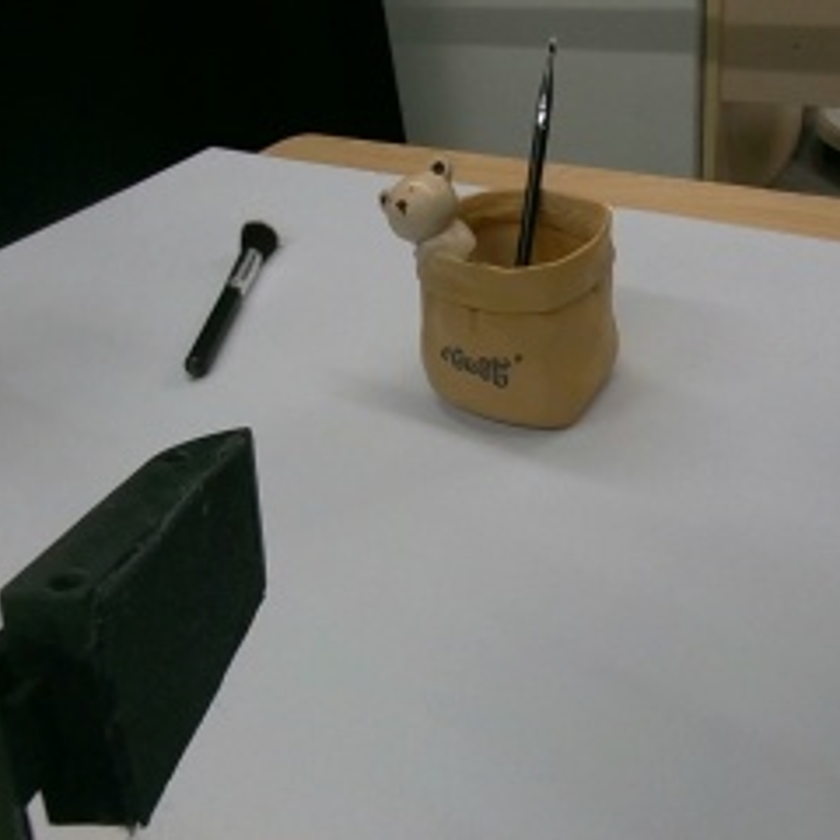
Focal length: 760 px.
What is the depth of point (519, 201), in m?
0.323
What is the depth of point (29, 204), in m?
1.260
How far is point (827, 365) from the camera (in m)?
0.325
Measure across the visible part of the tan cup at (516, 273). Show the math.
Actual size ≈ 9.9 cm
Endpoints: (513, 192), (522, 423)
Size in pixels = √((522 - 513)² + (423 - 192)²) = 231 px
